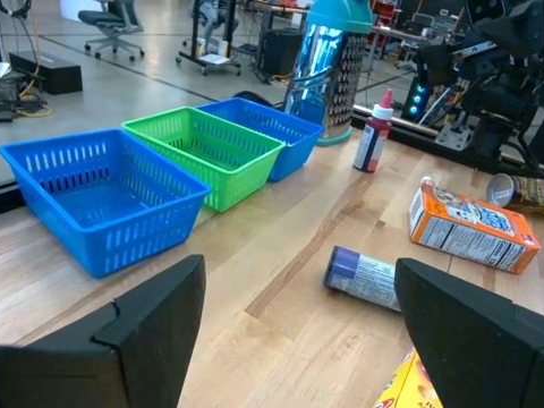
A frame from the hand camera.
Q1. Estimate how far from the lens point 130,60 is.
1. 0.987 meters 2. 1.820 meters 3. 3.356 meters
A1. 3. 3.356 meters

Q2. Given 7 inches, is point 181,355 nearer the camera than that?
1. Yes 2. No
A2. 1. Yes

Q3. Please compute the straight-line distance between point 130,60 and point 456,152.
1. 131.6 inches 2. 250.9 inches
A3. 1. 131.6 inches

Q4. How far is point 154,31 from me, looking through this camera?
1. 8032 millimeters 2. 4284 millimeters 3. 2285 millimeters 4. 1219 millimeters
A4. 2. 4284 millimeters

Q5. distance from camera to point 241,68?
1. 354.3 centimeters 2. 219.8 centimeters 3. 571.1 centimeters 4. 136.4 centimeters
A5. 1. 354.3 centimeters

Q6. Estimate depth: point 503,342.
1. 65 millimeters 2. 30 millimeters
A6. 1. 65 millimeters

